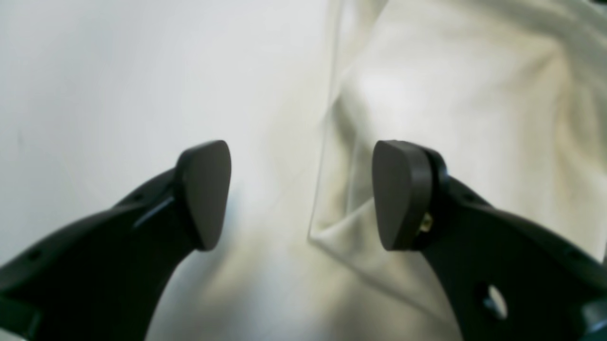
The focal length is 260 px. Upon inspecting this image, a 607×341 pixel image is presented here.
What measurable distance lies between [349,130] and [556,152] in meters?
0.122

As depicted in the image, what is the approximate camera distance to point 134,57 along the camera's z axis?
0.610ft

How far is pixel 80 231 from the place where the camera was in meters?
0.055

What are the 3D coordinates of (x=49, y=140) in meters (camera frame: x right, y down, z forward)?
(-0.206, -0.026, 0.202)

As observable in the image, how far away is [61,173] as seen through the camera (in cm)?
20.2

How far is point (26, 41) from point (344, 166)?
0.270m

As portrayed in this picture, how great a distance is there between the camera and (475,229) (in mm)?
66

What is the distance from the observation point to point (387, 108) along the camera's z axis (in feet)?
0.524

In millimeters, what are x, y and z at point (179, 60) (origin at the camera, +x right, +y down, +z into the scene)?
(-91, -79, 180)

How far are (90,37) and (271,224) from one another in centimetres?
19.6

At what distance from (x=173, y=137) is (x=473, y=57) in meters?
0.204

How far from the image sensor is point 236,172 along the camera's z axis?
179mm

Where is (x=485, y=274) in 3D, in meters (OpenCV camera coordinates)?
(0.044, 0.025, 0.064)

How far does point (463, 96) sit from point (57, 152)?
0.299m

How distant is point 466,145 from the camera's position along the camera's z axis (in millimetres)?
157

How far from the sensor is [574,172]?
0.481 ft

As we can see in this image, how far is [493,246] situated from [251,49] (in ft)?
0.562

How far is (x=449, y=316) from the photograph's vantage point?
16.5 centimetres
